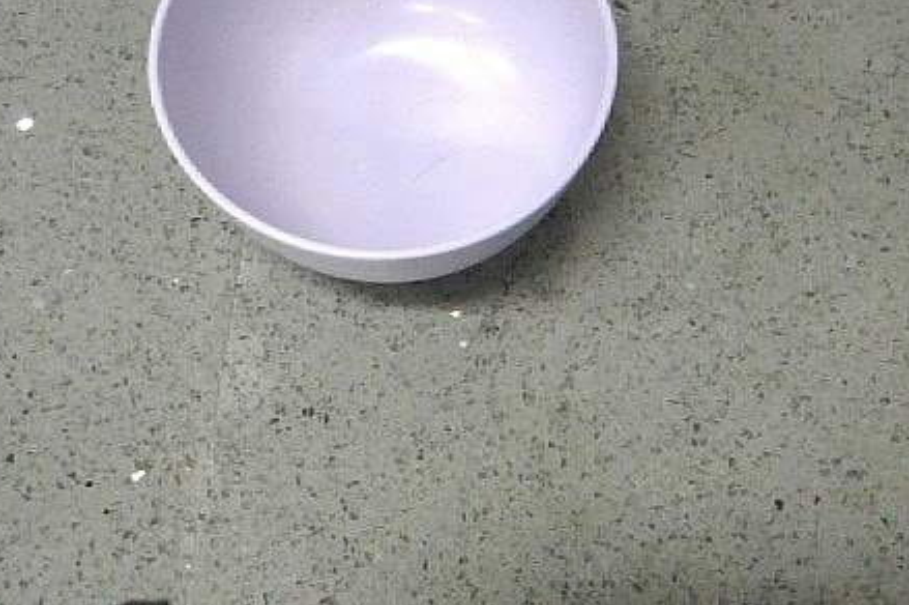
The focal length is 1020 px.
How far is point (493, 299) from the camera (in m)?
0.33
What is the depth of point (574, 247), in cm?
33.6
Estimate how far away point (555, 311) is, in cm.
32.9
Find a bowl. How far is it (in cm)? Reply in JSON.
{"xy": [386, 114], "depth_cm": 34.4}
